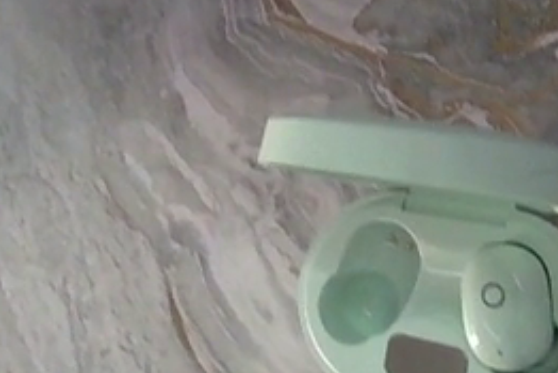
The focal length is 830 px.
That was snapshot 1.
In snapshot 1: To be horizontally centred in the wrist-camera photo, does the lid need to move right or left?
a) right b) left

b

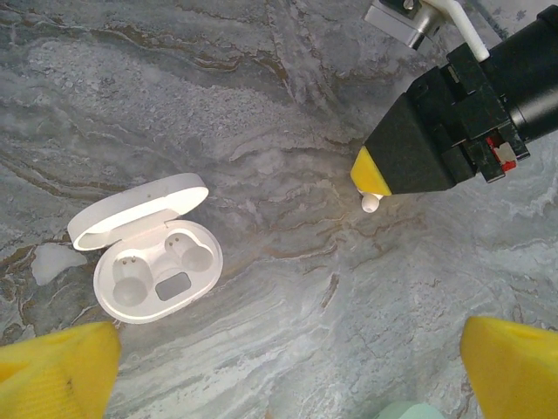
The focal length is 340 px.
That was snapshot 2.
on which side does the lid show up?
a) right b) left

b

